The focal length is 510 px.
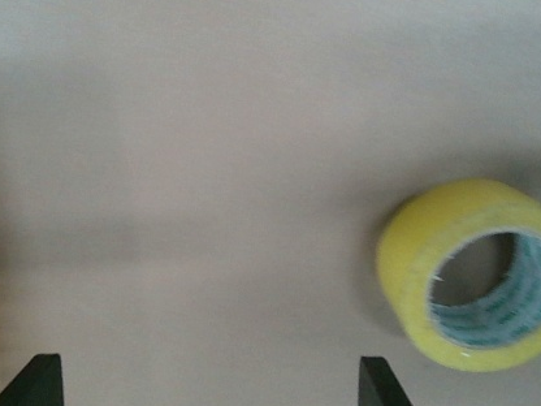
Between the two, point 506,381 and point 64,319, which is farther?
point 506,381

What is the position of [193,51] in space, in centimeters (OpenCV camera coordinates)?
(-4.4, -8.7, 28.5)

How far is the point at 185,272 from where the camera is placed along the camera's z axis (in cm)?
32.9

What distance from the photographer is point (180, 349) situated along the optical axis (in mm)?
347

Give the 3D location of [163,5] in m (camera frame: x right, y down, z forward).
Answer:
(-0.060, -0.110, 0.276)

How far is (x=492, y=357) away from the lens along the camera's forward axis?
306mm

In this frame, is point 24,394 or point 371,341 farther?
point 371,341

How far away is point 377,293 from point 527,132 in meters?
0.137

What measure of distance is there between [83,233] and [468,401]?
29.8 centimetres

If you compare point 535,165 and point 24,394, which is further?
point 535,165

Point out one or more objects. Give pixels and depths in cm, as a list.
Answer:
- tape (485, 275): 34.0 cm

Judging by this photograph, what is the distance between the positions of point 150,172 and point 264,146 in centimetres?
7.2

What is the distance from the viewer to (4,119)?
28.8cm

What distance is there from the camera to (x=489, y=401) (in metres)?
0.378

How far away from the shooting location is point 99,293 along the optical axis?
1.078 feet

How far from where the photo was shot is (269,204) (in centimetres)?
31.8

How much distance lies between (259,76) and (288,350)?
0.615 ft

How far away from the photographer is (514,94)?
305 mm
